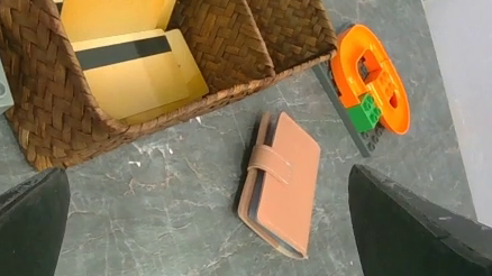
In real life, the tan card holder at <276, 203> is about 10.9 centimetres long.
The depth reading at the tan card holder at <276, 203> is 38.1 centimetres.
